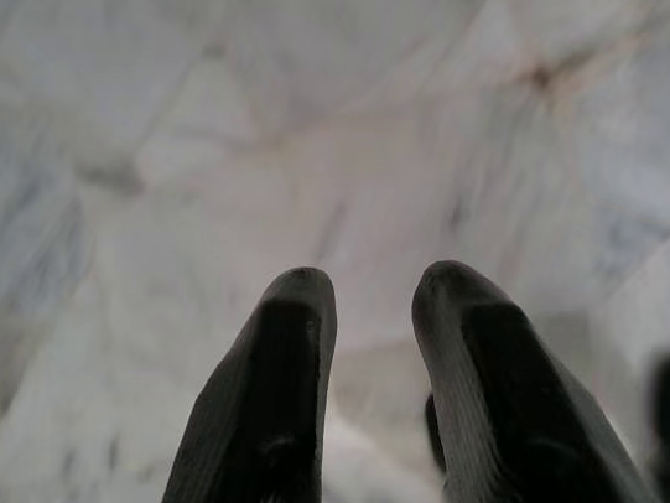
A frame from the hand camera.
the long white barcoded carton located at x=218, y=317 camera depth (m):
Long white barcoded carton not visible.
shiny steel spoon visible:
False.
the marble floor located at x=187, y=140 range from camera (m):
0.805
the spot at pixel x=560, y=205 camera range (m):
0.665
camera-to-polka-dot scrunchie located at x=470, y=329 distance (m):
Not in frame.
